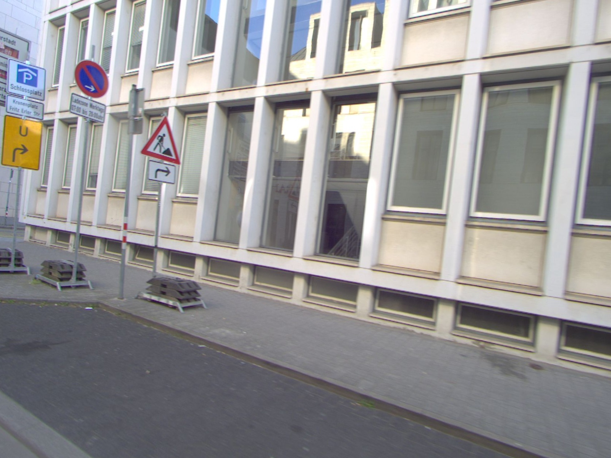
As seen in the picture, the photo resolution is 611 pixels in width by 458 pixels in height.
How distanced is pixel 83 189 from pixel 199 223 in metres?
5.13

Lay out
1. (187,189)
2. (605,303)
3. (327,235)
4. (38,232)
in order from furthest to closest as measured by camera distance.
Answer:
(327,235) → (38,232) → (187,189) → (605,303)

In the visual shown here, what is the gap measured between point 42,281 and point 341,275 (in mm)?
5267

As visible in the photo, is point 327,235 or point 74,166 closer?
point 74,166

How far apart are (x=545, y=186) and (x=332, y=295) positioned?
145 inches

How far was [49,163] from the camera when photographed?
11386 mm

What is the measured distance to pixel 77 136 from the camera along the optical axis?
10.8 m

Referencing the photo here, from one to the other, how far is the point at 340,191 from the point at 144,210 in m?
5.02

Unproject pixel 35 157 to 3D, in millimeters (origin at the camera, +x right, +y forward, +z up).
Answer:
(-5163, 6998, 1322)

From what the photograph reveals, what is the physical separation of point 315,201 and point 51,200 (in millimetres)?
9159

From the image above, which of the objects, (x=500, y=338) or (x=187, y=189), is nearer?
(x=500, y=338)

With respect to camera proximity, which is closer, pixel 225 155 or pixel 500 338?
pixel 500 338

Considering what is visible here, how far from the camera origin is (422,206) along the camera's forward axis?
6.35 metres

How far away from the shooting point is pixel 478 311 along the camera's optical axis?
5755 mm

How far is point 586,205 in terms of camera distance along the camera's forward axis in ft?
17.5

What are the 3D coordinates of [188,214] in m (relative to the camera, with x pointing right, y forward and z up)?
(-2.73, 8.70, 0.32)

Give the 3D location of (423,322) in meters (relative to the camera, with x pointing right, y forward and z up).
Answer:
(1.88, 6.11, -1.45)

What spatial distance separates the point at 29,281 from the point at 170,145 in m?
3.52

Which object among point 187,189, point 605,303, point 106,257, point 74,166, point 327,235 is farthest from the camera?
point 327,235

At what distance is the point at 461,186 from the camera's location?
5.75m

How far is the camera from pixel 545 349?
205 inches

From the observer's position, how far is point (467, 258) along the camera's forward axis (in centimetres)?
587

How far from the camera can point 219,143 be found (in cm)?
842
